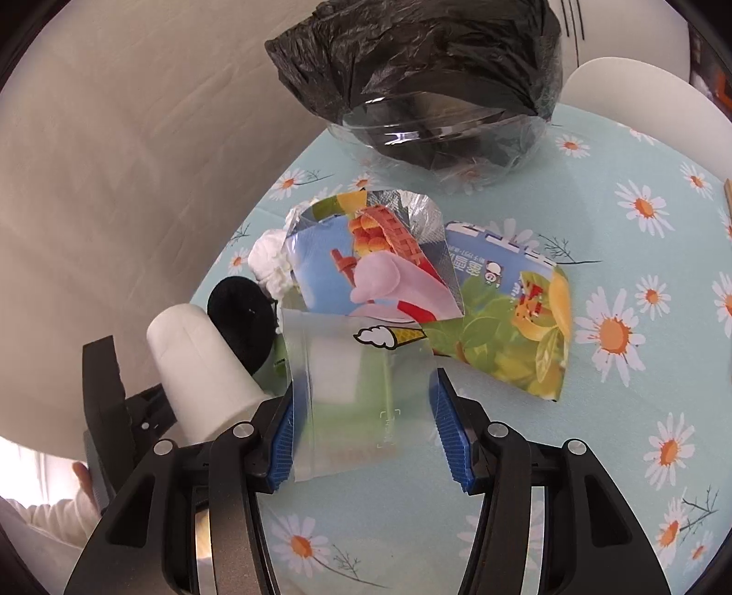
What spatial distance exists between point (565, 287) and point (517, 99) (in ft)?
0.423

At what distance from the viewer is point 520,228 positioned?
0.665 feet

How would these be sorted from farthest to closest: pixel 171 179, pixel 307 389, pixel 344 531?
pixel 171 179
pixel 344 531
pixel 307 389

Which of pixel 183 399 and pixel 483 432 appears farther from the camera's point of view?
pixel 183 399

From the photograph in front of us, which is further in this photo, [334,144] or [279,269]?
[334,144]

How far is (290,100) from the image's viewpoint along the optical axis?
525mm

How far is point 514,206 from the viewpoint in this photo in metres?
0.213

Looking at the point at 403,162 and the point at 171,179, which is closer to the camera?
the point at 403,162

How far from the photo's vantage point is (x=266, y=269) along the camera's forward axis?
0.199 meters

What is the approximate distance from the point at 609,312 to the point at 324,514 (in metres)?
0.259

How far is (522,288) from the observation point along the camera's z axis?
5.92 inches

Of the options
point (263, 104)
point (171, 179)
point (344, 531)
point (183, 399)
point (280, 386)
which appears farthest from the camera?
point (263, 104)

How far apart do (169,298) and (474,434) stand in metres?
0.641

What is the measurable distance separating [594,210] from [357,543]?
32.8cm

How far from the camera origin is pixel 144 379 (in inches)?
20.23

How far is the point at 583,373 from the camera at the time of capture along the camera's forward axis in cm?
14.1

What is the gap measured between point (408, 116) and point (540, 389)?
18.9 cm

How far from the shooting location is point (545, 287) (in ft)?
0.490

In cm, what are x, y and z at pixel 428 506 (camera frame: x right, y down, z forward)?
(4.2, 13.8, 14.7)

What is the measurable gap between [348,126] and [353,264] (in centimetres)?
13.6

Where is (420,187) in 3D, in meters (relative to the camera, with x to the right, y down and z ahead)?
(0.054, -0.109, 0.263)

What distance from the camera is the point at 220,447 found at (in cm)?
6.3

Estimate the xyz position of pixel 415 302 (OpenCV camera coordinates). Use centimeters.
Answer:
(2.3, 0.2, 12.8)
